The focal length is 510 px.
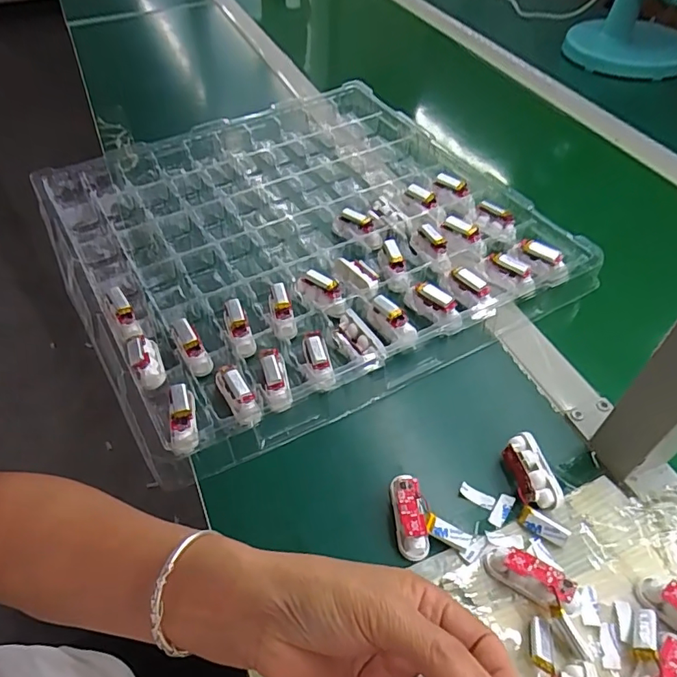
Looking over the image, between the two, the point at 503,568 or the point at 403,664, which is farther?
the point at 503,568

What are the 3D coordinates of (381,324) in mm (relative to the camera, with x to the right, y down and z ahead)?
(38, -9, 469)

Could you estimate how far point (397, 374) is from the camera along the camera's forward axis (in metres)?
0.449

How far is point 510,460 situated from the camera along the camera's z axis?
38.2cm

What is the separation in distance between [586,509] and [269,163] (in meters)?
0.548

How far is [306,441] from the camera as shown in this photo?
0.406m

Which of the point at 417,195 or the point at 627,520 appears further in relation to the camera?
the point at 417,195

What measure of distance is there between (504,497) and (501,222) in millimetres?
316

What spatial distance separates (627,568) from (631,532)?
2.8 cm

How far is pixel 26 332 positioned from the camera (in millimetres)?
1622

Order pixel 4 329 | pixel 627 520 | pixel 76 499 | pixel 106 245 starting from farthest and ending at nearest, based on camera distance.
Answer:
pixel 4 329 > pixel 106 245 > pixel 627 520 > pixel 76 499

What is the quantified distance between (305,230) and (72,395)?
1205 mm

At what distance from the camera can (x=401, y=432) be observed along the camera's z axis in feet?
1.372

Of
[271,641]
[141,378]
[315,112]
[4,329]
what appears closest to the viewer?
[271,641]

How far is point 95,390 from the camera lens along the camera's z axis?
1.478 m

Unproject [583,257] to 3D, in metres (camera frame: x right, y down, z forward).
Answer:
(0.234, -0.073, 0.520)

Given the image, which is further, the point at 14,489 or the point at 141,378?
the point at 141,378

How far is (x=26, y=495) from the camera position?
28.9 centimetres

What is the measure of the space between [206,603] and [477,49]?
1.063m

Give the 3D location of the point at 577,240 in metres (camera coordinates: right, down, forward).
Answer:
(0.233, -0.092, 0.534)

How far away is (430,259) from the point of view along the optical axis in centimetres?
52.8

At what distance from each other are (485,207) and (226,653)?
514 millimetres

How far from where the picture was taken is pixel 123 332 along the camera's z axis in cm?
46.3
